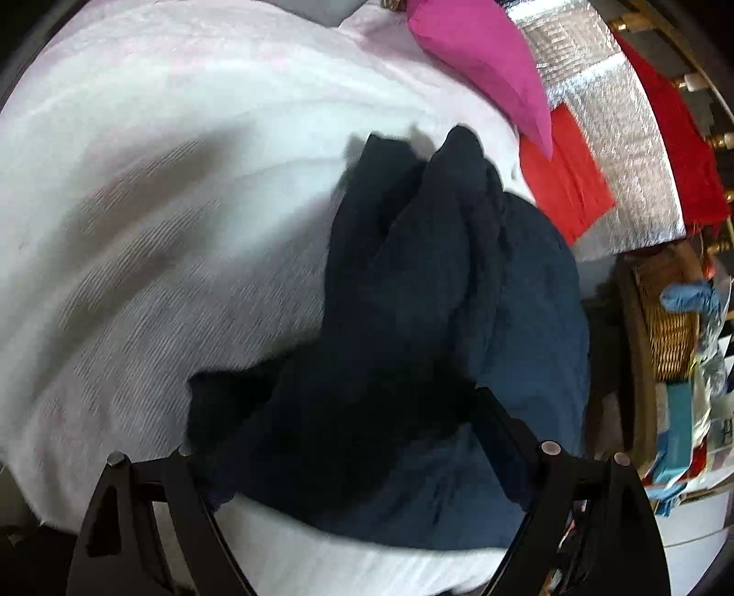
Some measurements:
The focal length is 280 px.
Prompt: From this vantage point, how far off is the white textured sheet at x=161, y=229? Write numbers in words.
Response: Ten centimetres

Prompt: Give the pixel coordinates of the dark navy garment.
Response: x=441, y=321

